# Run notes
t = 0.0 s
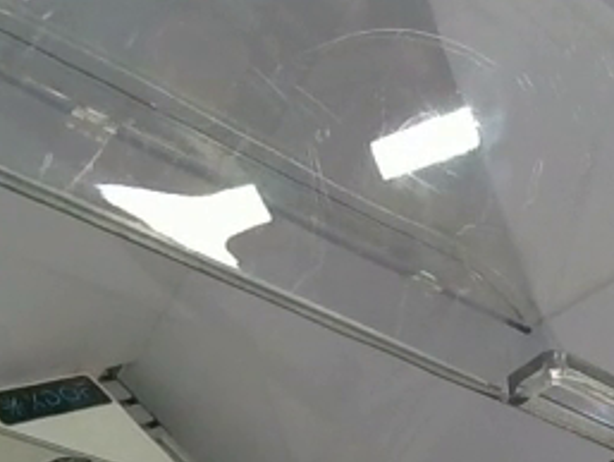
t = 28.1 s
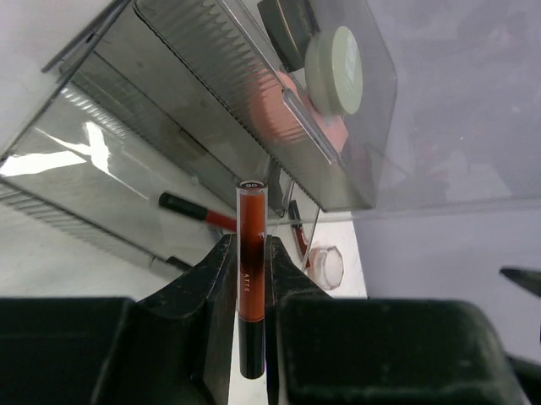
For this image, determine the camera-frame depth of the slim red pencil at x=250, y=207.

I'd estimate 136 mm.

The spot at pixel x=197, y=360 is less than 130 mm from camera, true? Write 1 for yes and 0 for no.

1

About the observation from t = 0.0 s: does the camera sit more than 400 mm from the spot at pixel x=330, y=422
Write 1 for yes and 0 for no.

1

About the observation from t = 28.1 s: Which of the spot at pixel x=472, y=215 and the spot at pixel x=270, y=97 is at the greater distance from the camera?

That's the spot at pixel x=472, y=215.

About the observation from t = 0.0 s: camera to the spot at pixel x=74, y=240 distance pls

669 mm.

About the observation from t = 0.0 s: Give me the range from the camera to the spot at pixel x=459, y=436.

682 mm from the camera.

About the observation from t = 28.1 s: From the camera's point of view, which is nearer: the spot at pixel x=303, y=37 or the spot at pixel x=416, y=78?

The closer one is the spot at pixel x=303, y=37.

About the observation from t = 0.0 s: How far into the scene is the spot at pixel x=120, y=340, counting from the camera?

Roughly 799 mm from the viewpoint.

